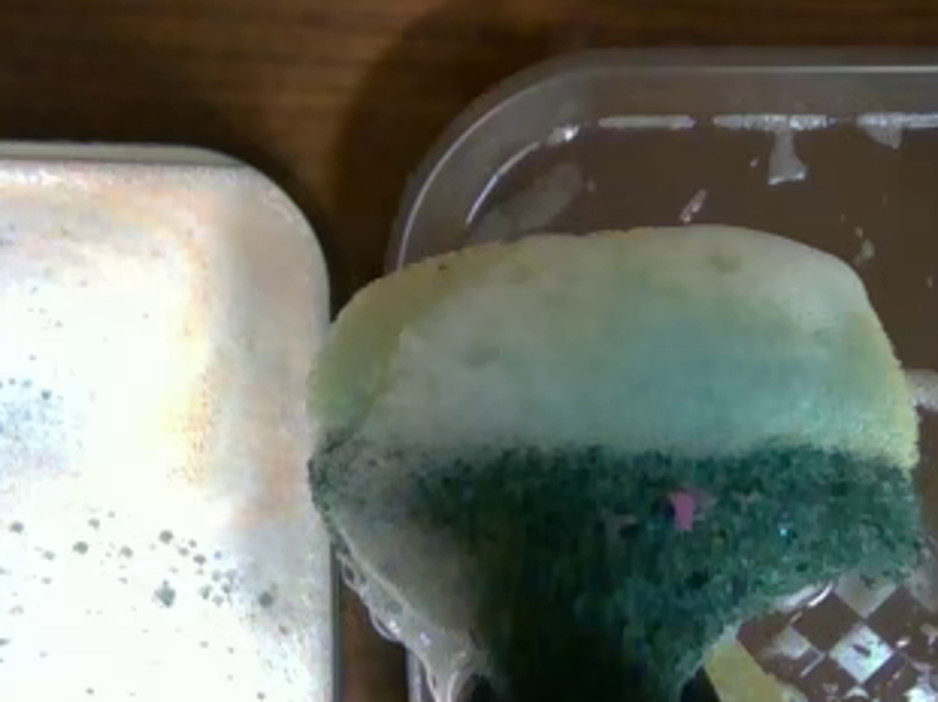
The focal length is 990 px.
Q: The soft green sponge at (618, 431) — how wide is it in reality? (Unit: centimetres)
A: About 5.1 centimetres
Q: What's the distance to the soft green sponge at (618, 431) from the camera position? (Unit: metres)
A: About 0.076 metres
